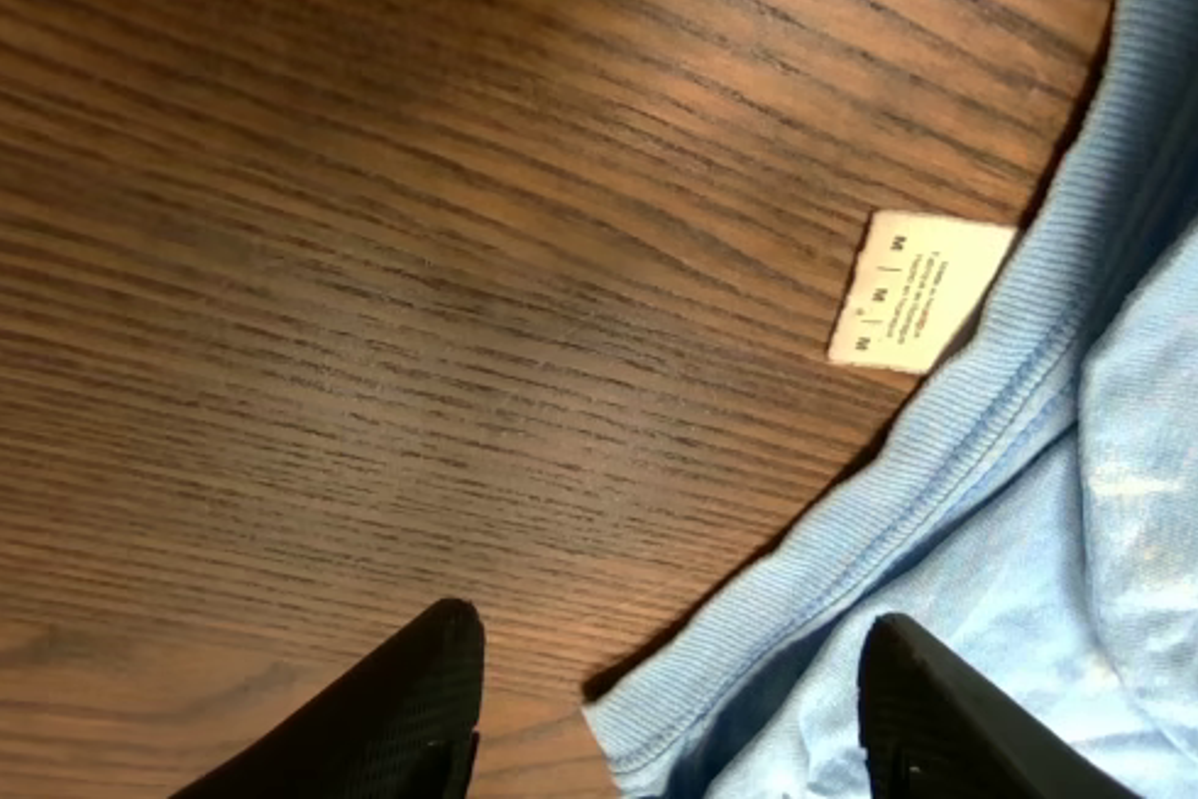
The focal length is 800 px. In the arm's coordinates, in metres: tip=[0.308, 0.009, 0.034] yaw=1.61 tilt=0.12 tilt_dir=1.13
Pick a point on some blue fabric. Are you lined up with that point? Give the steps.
Blue fabric: at (1150, 507)
Spot straight below the gripper: (645, 435)
Gap right in the picture ≈ 0.097 m
Gap up in the picture ≈ -0.022 m
Picture right, in the arm's axes = (cos(yaw), sin(yaw)) = (cos(1.61), sin(1.61)) = (-0.039, 0.999)
Picture up, in the arm's axes = (-sin(yaw), cos(yaw)) = (-0.999, -0.039)
Move = gap right × picture right + gap up × picture up = 0.097 × (-0.039, 0.999) + (-0.022) × (-0.999, -0.039) = (0.018, 0.098) m
New position = tip + move = (0.308, 0.009) + (0.018, 0.098) = (0.326, 0.107) m
Distance to move = √(0.018² + 0.098²) = 0.100 m
Lined up (within 0.02 m)? 0.100 ≥ 0.02, so no
